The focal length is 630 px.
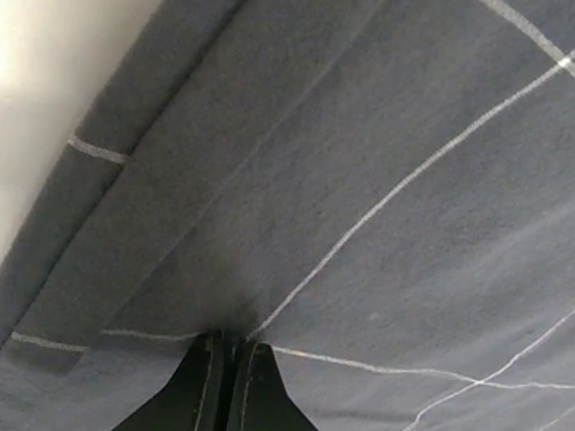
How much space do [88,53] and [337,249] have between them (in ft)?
0.22

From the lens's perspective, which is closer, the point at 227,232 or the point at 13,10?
the point at 13,10

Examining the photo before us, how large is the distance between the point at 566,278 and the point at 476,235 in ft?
0.17

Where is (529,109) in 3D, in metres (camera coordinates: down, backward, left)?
(-0.019, -0.121, -0.045)

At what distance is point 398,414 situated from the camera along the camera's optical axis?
0.703 ft

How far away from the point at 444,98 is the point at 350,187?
0.074ft

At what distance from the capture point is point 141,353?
0.14m

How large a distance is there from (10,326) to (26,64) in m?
0.06

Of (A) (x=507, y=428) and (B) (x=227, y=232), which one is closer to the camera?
(B) (x=227, y=232)

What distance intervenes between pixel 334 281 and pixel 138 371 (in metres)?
0.05

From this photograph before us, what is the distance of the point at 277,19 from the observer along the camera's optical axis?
0.09 metres

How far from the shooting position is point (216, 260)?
12.1 centimetres

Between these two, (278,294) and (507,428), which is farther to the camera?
(507,428)

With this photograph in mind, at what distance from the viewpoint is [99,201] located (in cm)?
10.1

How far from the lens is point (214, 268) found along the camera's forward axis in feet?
0.40

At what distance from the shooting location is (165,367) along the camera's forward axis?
142 mm

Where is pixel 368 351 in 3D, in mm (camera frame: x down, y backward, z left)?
(38, -171, -22)

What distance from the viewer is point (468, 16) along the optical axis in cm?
10.0

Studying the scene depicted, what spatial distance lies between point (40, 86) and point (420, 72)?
0.06 m

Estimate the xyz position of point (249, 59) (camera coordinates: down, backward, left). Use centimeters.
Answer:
(-2.2, -9.1, 0.5)

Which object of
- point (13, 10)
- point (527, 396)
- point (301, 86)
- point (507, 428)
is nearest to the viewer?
point (13, 10)

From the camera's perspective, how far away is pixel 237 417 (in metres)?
0.09

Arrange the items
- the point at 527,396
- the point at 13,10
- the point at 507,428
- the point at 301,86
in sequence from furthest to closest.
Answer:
the point at 507,428
the point at 527,396
the point at 301,86
the point at 13,10
